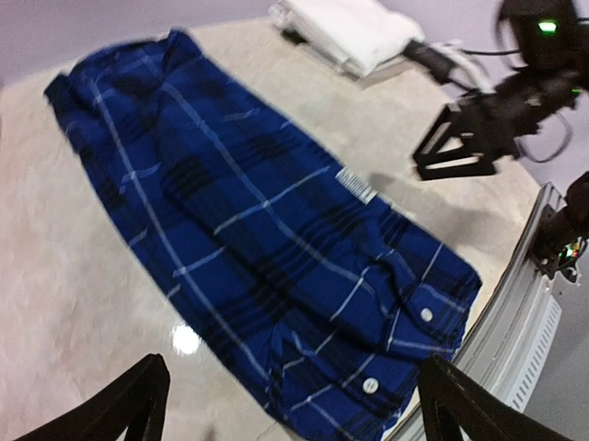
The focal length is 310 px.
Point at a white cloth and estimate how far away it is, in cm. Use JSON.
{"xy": [361, 34], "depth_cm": 51.6}
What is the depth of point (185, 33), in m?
0.425
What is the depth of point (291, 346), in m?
0.245
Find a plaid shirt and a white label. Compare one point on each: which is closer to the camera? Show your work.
Plaid shirt: pixel (322, 298), depth ≈ 26.0 cm
White label: pixel (348, 179), depth ≈ 36.4 cm
Depths: 26.0 < 36.4
Answer: plaid shirt
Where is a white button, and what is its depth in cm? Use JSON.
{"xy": [371, 385], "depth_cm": 22.5}
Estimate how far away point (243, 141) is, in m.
0.350
